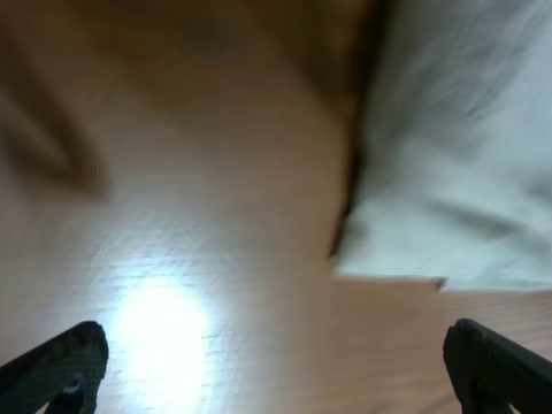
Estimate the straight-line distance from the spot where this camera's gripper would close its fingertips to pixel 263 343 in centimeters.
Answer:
8.4

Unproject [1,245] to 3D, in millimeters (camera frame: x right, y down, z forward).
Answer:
(-91, 13, 123)

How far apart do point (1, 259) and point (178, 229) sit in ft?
0.192

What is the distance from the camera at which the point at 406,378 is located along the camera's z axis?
218 millimetres

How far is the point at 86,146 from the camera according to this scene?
0.123m

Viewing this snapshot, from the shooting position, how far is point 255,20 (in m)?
0.130

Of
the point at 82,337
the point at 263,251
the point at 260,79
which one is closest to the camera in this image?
the point at 82,337

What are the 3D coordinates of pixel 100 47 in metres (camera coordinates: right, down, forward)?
(-0.055, -0.050, 0.116)

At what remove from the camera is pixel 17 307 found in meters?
0.130

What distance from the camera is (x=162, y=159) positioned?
133 mm

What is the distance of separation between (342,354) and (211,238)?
0.099m

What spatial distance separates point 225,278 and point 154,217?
40 millimetres

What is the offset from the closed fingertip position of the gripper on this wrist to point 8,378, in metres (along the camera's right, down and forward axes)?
(-0.046, -0.004, -0.031)

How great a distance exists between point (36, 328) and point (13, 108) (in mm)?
78

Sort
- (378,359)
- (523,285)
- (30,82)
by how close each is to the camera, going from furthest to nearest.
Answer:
(523,285) → (378,359) → (30,82)

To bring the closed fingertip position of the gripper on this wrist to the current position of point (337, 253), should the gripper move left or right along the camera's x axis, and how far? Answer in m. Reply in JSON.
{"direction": "right", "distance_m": 0.029}

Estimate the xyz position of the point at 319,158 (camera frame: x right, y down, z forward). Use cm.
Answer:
(1.8, -2.0, 15.4)

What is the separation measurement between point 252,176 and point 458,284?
137mm

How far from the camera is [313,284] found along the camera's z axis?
17.3 cm

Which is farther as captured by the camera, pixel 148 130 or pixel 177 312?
pixel 177 312

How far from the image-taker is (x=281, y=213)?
0.156m

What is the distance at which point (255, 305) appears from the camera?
6.51 inches

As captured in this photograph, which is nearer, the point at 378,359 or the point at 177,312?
the point at 177,312

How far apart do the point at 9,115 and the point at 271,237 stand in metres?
0.100

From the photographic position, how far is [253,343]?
0.561ft

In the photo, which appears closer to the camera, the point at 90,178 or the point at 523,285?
the point at 90,178

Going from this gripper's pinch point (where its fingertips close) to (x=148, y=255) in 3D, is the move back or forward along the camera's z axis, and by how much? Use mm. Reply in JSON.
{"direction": "forward", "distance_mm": 46}
